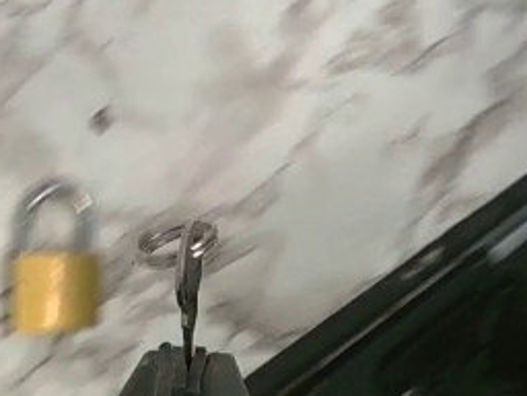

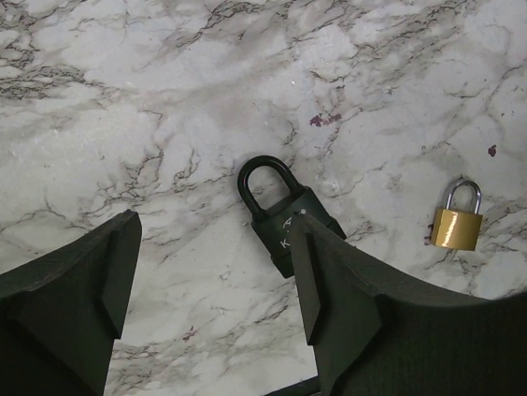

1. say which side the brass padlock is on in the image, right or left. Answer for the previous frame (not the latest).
left
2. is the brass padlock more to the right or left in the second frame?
right
